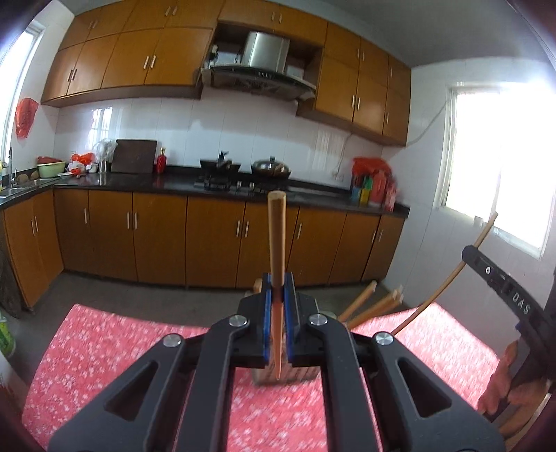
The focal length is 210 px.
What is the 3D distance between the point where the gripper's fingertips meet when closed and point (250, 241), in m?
1.345

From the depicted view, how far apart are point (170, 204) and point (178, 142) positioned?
28.09 inches

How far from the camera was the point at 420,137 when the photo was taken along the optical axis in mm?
1627

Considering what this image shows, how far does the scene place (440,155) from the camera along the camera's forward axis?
1423mm

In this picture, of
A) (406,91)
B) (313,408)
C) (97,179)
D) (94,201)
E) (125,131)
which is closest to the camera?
(313,408)

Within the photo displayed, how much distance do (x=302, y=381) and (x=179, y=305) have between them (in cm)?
120.7

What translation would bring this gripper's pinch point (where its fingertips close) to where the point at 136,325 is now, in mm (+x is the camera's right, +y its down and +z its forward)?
(-316, 187, 237)

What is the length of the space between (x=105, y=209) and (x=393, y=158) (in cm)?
267.0

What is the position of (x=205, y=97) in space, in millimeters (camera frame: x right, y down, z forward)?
(-616, -1115, 1523)

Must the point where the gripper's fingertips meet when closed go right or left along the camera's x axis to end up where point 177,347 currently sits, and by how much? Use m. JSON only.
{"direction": "left", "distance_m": 0.035}

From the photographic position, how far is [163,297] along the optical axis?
131.3 centimetres

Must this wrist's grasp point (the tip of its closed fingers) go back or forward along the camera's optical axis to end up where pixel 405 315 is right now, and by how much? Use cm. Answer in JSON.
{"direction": "forward", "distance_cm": 46.1}

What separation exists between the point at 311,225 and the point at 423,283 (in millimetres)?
1192

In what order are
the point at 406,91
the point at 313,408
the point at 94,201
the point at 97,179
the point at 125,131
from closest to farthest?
the point at 313,408
the point at 94,201
the point at 97,179
the point at 125,131
the point at 406,91

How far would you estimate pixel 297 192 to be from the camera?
5.938 feet

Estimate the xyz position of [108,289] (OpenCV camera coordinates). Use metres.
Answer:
(-1.239, 0.460, 1.160)

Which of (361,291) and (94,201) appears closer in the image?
(94,201)

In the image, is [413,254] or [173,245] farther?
[413,254]

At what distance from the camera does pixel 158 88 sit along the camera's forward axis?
3.802 ft

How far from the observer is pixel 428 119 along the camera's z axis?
58.89 inches

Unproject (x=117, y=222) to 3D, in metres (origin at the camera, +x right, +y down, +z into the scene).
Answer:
(-1.056, -0.030, 1.132)

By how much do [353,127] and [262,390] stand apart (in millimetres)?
2030

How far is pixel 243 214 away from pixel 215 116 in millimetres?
941

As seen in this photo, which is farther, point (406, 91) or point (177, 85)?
point (406, 91)

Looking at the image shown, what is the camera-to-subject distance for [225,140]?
170.4 centimetres

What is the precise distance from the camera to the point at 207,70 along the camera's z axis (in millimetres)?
1122

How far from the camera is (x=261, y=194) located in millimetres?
1442
